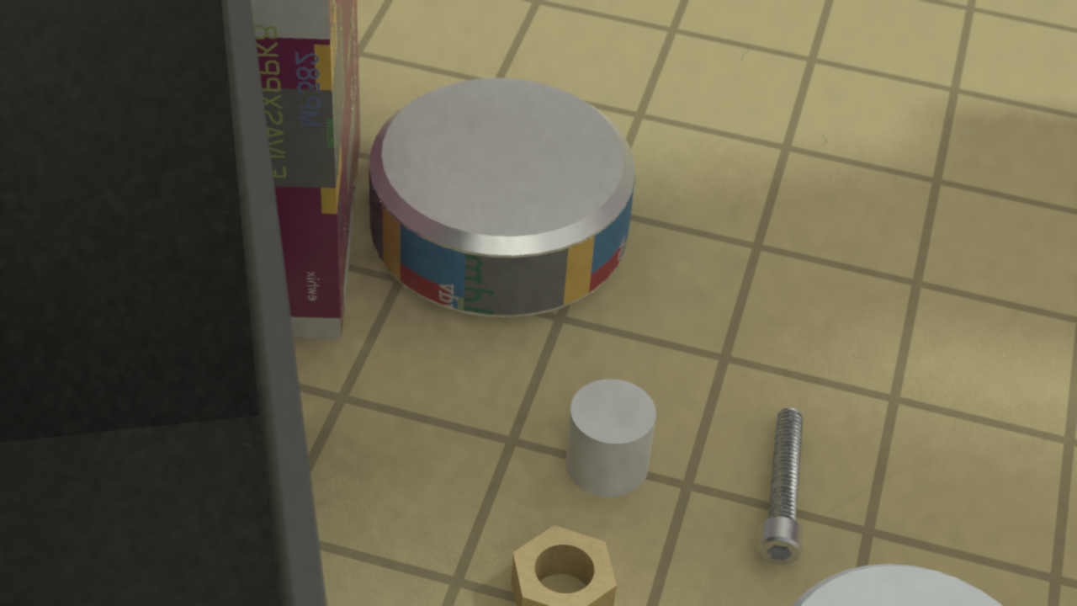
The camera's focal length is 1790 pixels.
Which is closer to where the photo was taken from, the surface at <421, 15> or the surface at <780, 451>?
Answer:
the surface at <780, 451>
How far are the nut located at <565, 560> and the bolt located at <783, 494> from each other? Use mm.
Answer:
67 millimetres
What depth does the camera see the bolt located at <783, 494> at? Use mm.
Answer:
511 millimetres
